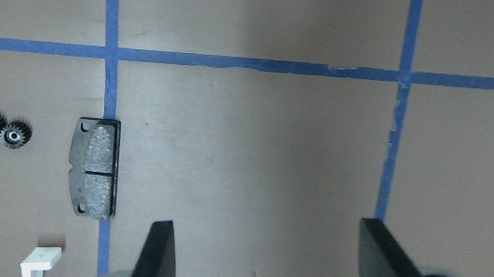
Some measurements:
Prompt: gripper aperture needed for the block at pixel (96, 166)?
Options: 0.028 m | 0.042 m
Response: 0.042 m

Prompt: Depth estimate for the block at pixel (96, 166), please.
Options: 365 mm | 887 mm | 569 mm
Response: 365 mm

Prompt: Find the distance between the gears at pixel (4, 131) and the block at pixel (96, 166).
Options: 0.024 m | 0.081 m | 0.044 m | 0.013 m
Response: 0.081 m

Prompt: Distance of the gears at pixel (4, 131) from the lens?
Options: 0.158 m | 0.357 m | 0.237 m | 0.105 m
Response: 0.357 m

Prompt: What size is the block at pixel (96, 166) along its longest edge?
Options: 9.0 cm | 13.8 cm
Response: 9.0 cm

